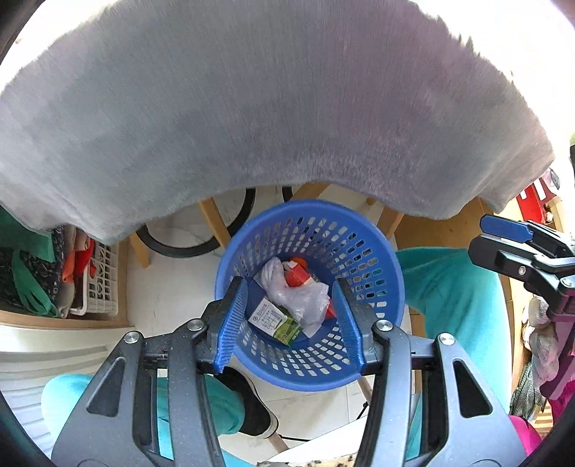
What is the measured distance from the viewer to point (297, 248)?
0.432 metres

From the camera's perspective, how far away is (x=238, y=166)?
17.0 centimetres

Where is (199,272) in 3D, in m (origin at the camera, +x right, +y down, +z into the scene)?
(-0.258, 0.133, 0.603)

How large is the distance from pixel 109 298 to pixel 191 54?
0.616 metres

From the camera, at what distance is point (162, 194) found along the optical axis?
16.7 centimetres

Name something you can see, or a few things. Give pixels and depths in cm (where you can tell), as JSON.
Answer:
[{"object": "grey fleece blanket", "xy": [272, 118], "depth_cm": 12.5}, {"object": "white plastic crate", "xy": [102, 284], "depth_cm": 40.3}, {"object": "dark shoe", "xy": [256, 413], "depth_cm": 34.2}, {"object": "black hoop", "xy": [191, 250]}, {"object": "pale tiled floor", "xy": [172, 287], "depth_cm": 57.4}]

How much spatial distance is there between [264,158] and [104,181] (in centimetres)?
13.2

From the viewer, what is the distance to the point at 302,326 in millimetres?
422

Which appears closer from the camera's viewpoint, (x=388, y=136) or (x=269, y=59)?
(x=269, y=59)

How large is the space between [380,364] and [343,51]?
0.128 m

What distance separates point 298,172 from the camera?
0.204 metres

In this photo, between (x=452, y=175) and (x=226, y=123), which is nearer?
(x=226, y=123)

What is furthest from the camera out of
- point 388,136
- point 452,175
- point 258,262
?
point 258,262

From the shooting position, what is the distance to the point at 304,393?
54.7 cm

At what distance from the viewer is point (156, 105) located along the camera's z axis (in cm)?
8.7

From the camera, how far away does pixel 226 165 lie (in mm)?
163

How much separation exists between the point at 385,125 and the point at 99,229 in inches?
11.05

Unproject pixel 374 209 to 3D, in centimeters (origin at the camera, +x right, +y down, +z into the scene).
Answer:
(30.6, -6.4, 74.1)
